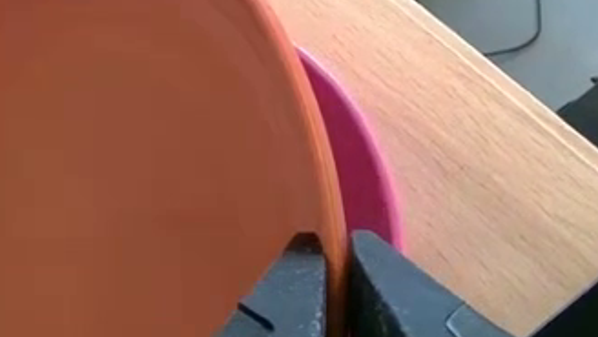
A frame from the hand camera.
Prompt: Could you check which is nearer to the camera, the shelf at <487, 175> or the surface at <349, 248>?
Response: surface at <349, 248>

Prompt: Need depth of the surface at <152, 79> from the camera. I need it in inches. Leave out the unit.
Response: 6

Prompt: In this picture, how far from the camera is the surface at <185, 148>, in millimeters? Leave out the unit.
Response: 146

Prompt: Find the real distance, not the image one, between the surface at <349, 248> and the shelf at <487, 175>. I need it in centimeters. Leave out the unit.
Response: 13

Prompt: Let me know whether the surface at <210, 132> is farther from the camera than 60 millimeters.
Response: Yes.

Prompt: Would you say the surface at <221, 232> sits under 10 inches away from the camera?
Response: Yes.

